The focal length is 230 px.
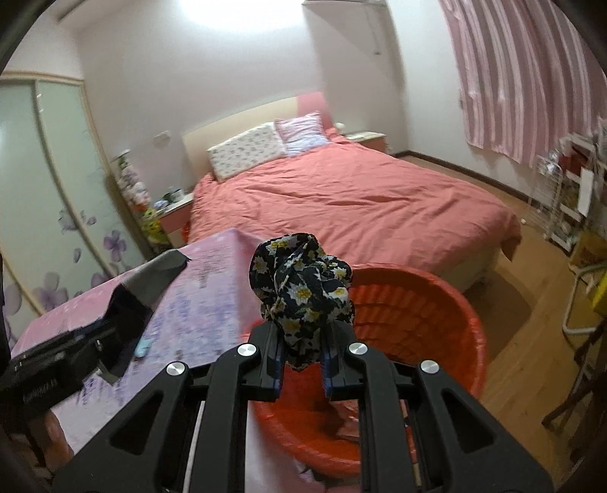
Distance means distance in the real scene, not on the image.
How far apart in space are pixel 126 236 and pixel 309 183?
1.90 metres

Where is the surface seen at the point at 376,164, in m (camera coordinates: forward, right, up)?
(1.415, 0.483, 0.539)

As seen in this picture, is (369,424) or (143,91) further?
(143,91)

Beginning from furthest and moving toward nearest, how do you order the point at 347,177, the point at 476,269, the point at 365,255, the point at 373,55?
the point at 373,55, the point at 347,177, the point at 476,269, the point at 365,255

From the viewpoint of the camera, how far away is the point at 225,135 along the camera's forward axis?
6.571 ft

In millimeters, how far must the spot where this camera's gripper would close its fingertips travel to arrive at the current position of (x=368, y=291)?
258

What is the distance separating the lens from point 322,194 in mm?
1225

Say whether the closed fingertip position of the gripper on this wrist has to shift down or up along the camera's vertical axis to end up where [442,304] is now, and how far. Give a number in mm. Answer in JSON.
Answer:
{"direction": "down", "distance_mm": 43}

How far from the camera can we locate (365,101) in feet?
7.71

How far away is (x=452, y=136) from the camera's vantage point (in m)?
2.04

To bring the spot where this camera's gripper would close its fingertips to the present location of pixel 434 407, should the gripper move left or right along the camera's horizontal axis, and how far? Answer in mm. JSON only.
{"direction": "right", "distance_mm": 35}

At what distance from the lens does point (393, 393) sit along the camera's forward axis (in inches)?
2.12

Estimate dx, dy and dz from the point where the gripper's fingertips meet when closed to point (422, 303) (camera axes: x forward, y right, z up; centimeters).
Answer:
(18.7, 18.0, -4.9)

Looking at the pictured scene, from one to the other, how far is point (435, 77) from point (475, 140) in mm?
848

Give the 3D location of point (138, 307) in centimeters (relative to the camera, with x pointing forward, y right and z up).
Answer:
(12.0, -10.5, -3.9)

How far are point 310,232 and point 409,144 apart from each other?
2.65 m

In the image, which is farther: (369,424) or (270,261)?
(270,261)

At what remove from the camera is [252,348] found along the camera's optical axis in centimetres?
7.5

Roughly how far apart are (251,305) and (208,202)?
1.43 m

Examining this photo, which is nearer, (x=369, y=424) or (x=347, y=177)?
(x=369, y=424)

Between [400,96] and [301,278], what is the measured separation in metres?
3.32

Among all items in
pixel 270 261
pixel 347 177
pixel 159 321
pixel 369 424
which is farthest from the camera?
pixel 347 177

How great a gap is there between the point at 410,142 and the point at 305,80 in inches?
63.81

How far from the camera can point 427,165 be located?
246.7 centimetres

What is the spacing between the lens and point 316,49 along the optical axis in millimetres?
1881

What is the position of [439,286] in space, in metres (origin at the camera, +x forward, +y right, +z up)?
(0.278, 0.185, -0.053)

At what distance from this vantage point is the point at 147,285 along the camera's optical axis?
13.2 cm
